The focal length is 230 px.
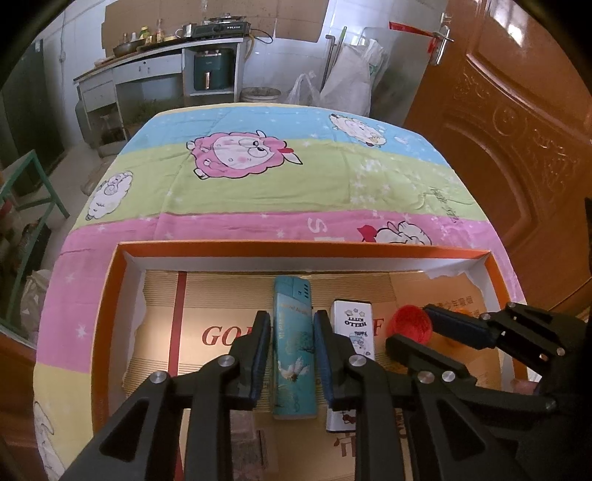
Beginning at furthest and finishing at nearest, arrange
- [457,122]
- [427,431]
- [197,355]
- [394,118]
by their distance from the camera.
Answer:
[394,118], [457,122], [197,355], [427,431]

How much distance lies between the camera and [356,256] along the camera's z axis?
14.2 centimetres

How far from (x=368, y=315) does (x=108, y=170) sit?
315mm

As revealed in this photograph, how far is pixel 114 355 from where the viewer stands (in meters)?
0.090

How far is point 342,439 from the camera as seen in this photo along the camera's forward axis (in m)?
0.094

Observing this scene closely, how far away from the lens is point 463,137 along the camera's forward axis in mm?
466

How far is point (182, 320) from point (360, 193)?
0.192 meters

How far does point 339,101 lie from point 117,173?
1197 millimetres

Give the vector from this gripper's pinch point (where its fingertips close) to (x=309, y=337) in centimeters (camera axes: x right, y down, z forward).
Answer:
(0.8, 0.8, -1.3)

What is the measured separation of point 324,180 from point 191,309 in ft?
0.553

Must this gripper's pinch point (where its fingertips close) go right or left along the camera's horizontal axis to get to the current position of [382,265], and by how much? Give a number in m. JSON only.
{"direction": "right", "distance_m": 0.063}

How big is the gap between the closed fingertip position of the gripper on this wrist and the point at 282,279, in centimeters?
2.4

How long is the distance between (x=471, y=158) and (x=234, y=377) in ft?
2.423

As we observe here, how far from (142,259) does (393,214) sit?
216 mm

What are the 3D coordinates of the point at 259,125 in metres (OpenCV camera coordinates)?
(-0.048, -0.183, 0.271)

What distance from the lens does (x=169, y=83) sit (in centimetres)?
104.4

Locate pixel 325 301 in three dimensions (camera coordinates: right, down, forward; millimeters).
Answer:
(19, 27, 141)

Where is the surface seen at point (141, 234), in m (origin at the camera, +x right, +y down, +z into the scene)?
(-0.123, -0.019, 0.152)

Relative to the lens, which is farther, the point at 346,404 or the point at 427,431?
the point at 346,404

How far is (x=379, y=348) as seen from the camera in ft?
0.419

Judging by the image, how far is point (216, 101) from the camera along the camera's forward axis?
113.4cm

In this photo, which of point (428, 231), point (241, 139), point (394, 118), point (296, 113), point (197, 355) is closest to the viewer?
point (197, 355)

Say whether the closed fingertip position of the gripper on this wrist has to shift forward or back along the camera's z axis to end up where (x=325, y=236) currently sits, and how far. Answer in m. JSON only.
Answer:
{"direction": "forward", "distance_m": 0.045}

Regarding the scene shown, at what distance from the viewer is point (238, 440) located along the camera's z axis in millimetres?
87

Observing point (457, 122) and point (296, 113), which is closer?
point (296, 113)

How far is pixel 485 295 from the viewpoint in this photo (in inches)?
6.12

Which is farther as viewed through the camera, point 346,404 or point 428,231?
point 428,231
